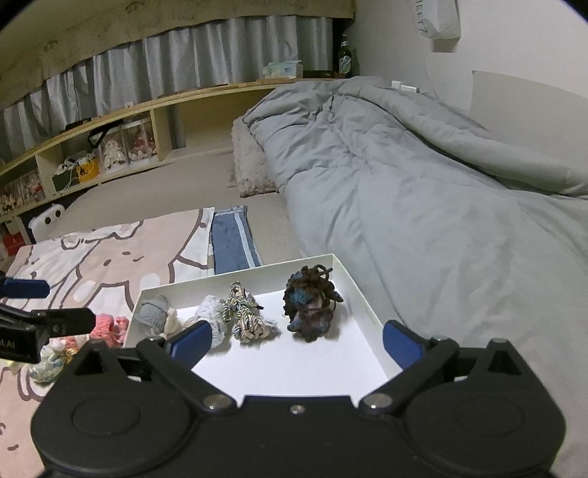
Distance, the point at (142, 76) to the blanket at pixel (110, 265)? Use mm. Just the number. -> 1174
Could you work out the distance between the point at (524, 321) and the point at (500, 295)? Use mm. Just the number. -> 38
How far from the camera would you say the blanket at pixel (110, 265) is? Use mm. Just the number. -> 504
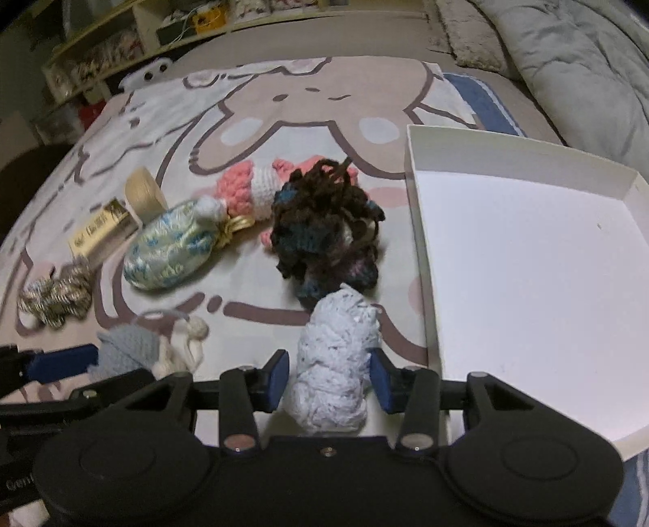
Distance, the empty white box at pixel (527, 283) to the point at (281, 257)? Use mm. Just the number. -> 181
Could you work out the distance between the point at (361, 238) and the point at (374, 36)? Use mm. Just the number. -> 737
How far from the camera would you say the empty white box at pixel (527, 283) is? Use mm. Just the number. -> 196
